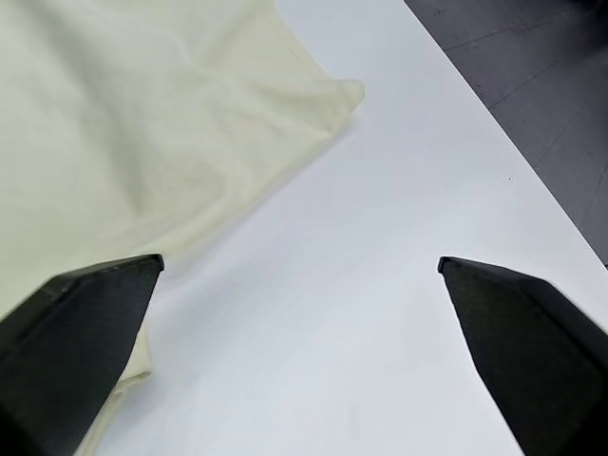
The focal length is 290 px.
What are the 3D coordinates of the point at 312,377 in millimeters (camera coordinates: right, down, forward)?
(5, 85, 182)

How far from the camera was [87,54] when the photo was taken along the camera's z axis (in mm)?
184

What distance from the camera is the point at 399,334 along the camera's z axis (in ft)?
0.707

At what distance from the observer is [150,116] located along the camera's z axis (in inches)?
7.47

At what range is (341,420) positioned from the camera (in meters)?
0.180

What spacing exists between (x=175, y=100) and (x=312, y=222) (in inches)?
5.03

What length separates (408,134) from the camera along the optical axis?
29.0 centimetres

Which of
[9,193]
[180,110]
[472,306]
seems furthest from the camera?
[180,110]

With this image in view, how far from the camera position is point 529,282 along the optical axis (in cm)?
6.6

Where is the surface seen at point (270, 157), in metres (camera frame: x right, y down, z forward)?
(-0.026, -0.065, 0.220)

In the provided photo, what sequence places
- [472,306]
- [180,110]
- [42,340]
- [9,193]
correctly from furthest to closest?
[180,110]
[9,193]
[472,306]
[42,340]

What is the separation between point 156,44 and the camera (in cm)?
20.5

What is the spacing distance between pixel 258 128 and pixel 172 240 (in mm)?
110

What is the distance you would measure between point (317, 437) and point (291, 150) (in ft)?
0.650

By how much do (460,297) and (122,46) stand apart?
25.1cm

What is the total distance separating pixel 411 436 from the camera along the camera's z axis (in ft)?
0.638

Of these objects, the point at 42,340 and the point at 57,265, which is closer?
the point at 42,340

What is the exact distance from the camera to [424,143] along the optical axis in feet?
0.966

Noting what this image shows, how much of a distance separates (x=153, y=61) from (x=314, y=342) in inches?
8.74

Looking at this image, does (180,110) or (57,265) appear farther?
(180,110)

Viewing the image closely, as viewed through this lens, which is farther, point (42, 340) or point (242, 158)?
point (242, 158)

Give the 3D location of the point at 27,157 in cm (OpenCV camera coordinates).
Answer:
(-15.4, -4.8, 15.8)

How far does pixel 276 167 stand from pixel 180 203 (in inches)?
2.97
